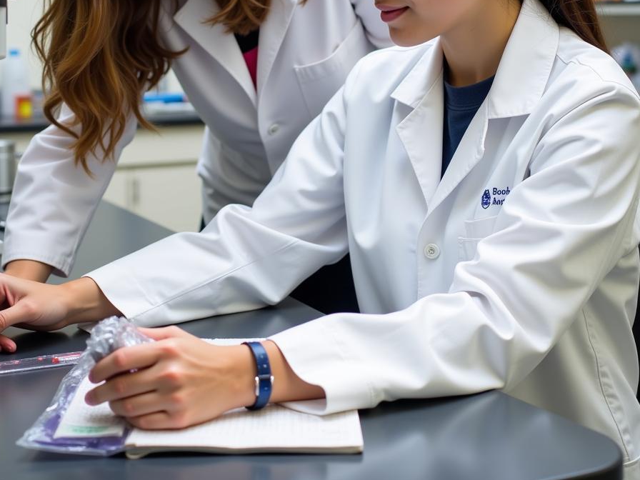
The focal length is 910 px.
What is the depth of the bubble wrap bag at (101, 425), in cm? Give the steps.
Edges: (129, 321), (43, 452)
Physical span ≈ 16.1 cm
Span in the image = √((129 − 43)² + (452 − 321)²) = 157 px
Depth = focal length × physical span ÷ span in the image = 910 × 16.1 ÷ 157 = 93.3 cm
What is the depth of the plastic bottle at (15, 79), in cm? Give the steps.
Edges: (15, 48), (15, 118)
Physical span ≈ 27.9 cm
Span in the image = 118 − 48 = 70 px
Depth = focal length × physical span ÷ span in the image = 910 × 27.9 ÷ 70 = 362.7 cm
